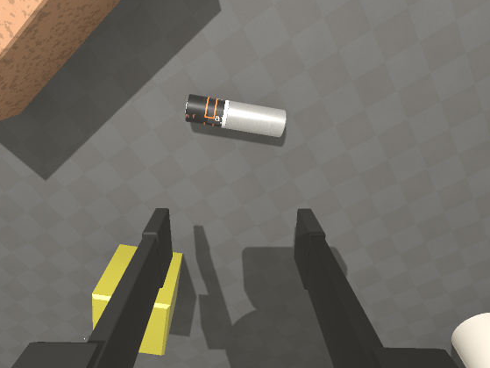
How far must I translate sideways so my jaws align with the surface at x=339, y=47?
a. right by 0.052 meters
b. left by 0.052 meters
a
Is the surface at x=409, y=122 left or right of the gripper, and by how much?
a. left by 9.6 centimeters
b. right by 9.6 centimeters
b
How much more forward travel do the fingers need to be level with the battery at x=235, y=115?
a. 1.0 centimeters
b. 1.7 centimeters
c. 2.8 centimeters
c
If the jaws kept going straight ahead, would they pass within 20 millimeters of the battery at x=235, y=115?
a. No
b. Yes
a
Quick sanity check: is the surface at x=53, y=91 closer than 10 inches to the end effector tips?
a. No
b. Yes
b
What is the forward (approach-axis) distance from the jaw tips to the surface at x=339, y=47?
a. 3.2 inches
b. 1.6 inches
b
